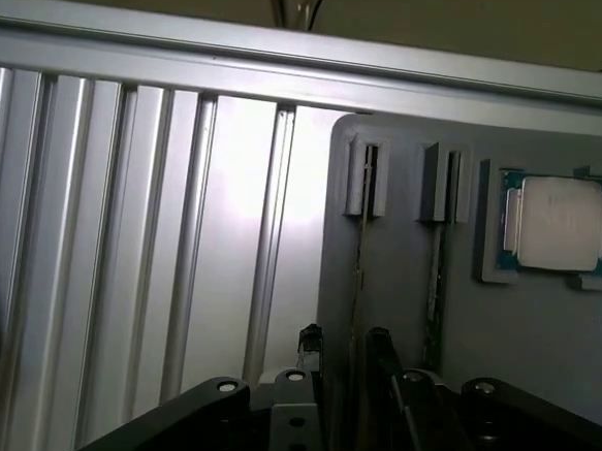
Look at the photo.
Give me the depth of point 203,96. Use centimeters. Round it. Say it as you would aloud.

Twenty centimetres

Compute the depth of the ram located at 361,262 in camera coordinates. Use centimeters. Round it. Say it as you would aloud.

Nineteen centimetres

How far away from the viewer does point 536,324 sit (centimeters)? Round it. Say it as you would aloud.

Nineteen centimetres

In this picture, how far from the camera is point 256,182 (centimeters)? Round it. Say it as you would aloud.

Twenty centimetres

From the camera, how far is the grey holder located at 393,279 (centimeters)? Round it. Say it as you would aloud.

Nineteen centimetres

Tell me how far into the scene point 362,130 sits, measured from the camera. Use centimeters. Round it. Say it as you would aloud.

Nineteen centimetres

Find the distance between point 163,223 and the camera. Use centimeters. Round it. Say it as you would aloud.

Twenty centimetres

